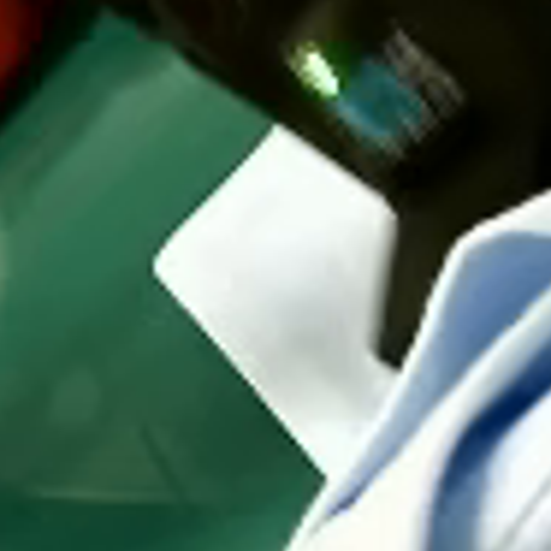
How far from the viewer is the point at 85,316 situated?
0.58 m

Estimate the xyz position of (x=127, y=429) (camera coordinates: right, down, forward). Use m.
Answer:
(-0.061, 0.062, 0.552)

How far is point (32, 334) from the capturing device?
0.60 m

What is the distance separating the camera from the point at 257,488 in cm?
50.7

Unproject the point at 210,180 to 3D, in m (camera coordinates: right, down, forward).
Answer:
(-0.026, -0.038, 0.560)

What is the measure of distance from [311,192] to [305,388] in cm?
7.4

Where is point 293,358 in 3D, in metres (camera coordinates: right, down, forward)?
(0.007, 0.030, 0.504)

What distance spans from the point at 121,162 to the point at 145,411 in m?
0.11

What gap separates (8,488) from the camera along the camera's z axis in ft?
1.92

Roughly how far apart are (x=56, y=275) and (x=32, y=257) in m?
0.02

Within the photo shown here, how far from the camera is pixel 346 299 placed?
0.50 meters

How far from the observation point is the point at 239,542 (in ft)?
1.66

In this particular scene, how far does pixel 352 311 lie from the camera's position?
49.4 cm

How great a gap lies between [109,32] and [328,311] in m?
0.19

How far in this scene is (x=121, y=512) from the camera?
1.783 ft

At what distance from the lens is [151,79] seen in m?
0.59
